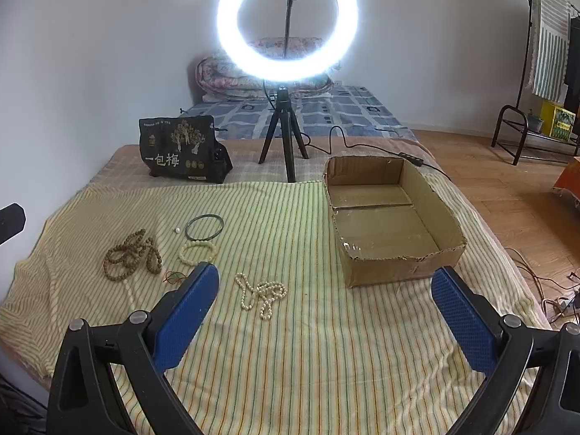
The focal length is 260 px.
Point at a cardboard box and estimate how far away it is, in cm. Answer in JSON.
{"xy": [396, 231], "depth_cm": 40.3}
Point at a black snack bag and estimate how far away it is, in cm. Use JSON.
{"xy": [176, 147], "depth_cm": 50.3}
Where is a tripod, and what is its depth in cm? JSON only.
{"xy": [283, 113], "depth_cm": 51.0}
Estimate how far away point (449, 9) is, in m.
1.356
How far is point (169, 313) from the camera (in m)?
0.065
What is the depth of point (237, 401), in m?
0.182
